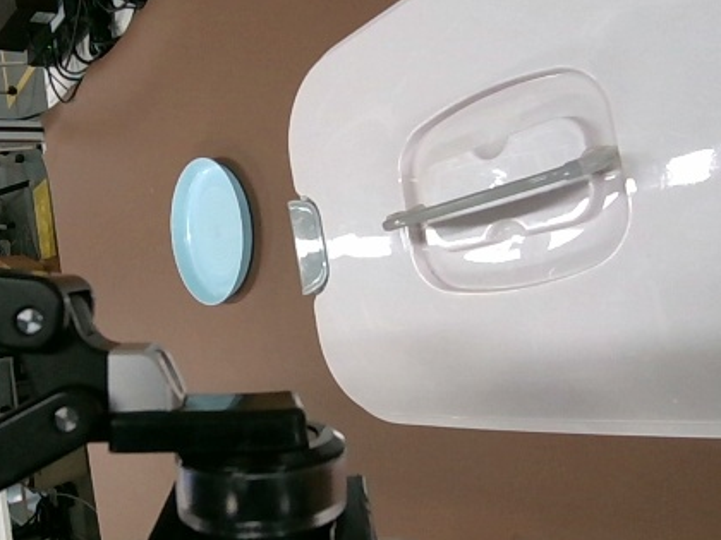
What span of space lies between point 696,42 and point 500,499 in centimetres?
39.0

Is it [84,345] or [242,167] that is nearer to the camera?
[84,345]

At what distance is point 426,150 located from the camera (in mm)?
369

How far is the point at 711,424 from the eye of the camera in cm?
27.1

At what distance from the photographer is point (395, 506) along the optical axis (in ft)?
2.08

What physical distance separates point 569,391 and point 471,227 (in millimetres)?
95

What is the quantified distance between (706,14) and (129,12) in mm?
918

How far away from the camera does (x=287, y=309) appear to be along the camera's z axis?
2.422ft

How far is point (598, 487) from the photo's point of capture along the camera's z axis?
477 mm

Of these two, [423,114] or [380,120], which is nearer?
[423,114]

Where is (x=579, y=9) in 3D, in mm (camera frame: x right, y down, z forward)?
(94, -113, 293)

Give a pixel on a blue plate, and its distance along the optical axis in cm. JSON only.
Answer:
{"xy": [210, 230], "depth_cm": 83.4}

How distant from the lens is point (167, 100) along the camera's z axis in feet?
3.01

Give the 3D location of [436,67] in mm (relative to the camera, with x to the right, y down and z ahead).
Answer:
(40, -107, 355)

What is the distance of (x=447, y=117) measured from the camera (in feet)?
1.16

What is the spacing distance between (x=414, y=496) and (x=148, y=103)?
2.219ft

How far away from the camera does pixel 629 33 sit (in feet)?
0.92

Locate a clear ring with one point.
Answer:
(261,494)

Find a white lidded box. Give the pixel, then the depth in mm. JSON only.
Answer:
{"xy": [720, 300], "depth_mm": 264}

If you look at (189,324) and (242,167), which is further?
(189,324)
